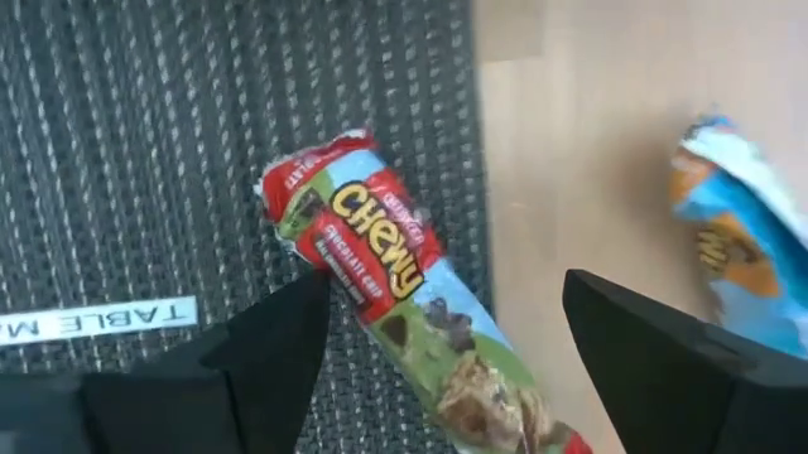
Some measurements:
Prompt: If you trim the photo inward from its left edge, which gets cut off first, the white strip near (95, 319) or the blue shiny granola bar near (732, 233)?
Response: the white strip

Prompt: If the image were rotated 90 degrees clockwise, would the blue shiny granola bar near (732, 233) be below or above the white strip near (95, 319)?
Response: below

